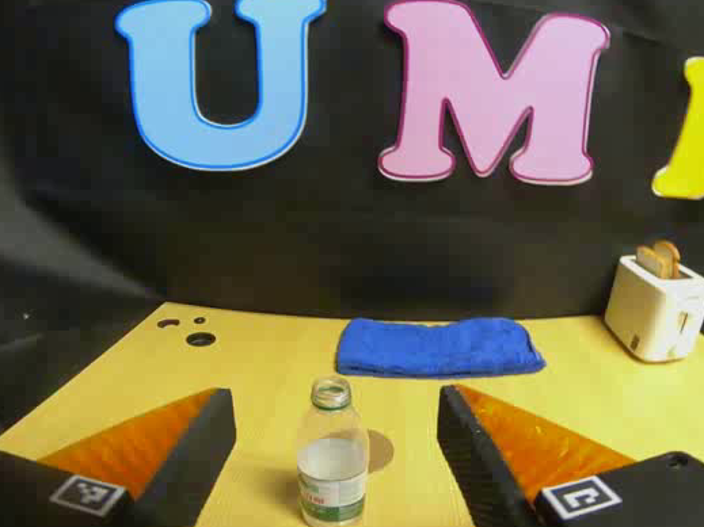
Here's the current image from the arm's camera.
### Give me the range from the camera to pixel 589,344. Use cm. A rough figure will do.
About 67 cm

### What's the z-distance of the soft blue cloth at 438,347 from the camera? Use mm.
About 664 mm

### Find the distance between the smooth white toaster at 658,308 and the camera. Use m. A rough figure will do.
About 0.55 m

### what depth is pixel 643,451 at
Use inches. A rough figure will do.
About 16 in

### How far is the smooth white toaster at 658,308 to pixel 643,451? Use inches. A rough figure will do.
About 10 in

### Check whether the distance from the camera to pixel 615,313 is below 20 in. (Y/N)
N

